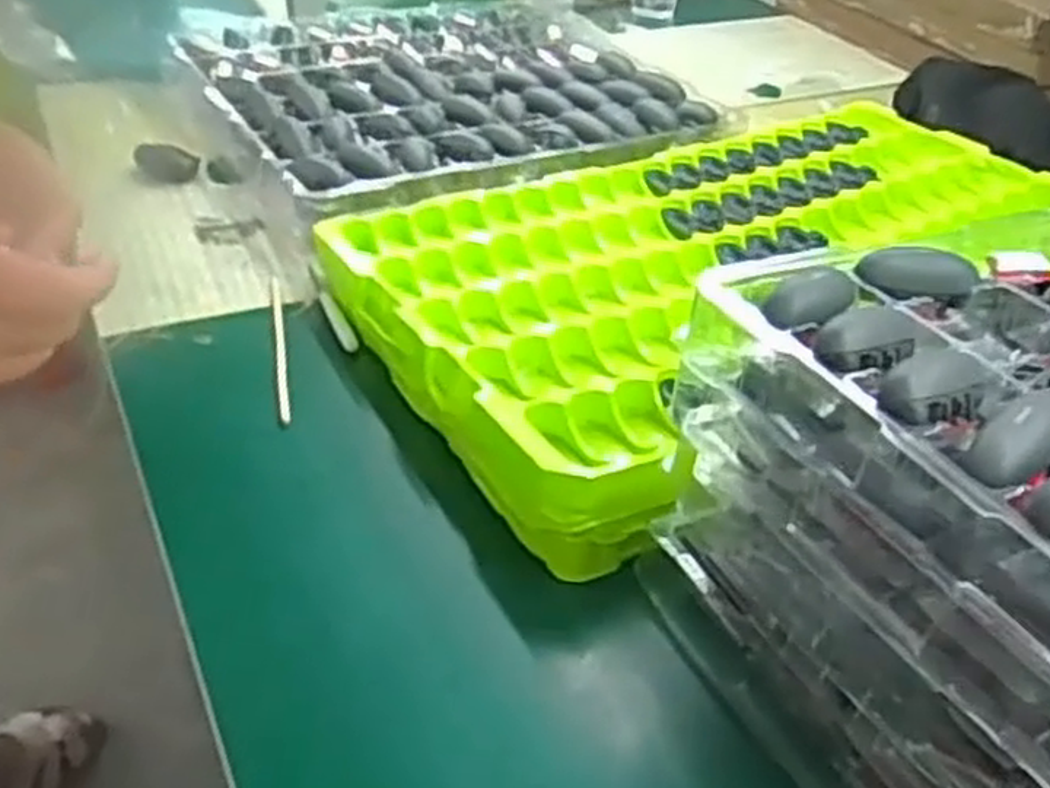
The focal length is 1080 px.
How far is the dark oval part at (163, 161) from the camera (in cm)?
95.5
